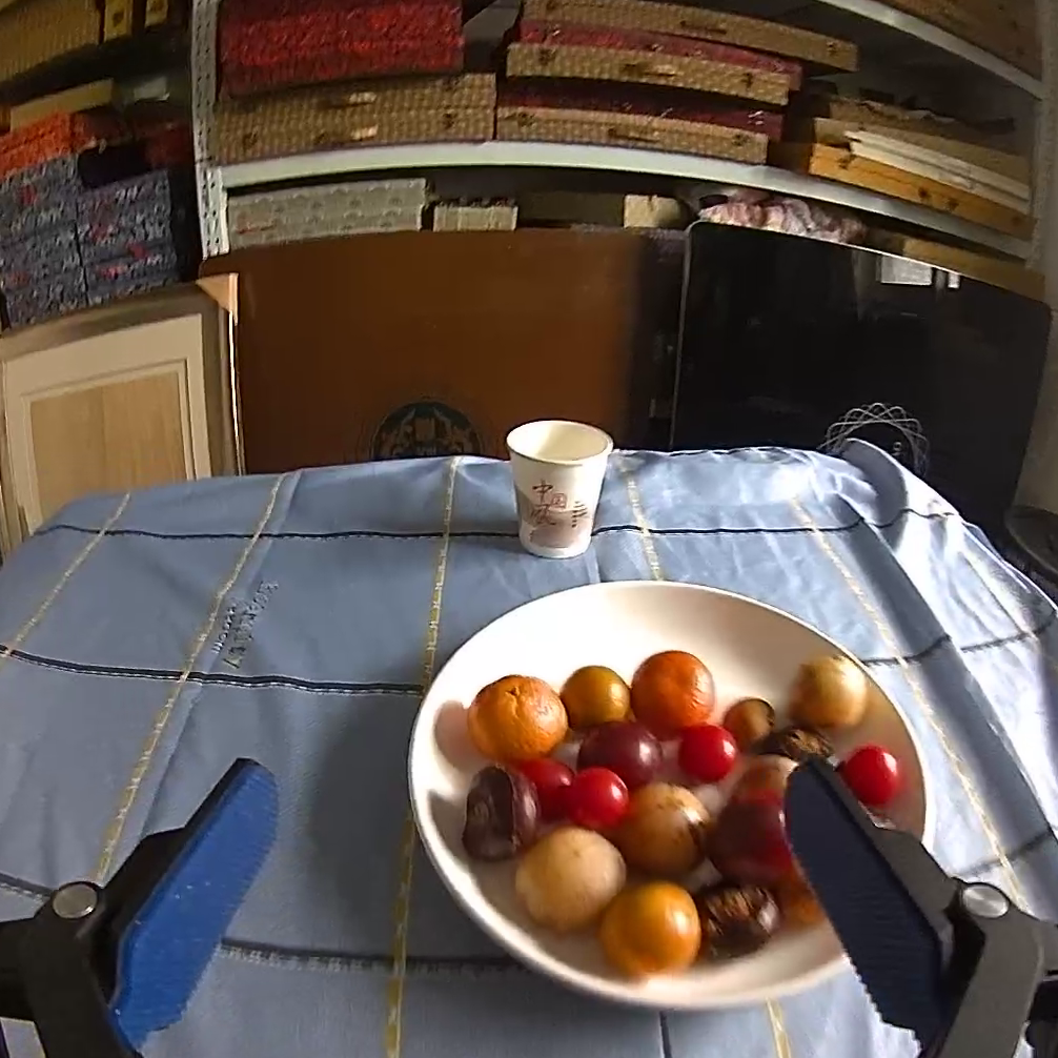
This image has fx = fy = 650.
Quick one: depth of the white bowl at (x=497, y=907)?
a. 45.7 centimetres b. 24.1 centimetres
b
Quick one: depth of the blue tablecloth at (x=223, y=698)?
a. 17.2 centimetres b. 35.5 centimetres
b
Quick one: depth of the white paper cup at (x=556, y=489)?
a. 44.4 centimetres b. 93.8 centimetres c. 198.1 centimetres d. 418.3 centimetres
a
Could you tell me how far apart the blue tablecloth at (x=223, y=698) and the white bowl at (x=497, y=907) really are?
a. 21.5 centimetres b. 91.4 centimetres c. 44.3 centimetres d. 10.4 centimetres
a
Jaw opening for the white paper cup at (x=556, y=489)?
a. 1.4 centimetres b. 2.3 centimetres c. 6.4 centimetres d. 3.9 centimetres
c
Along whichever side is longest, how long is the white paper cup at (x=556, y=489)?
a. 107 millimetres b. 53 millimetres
a
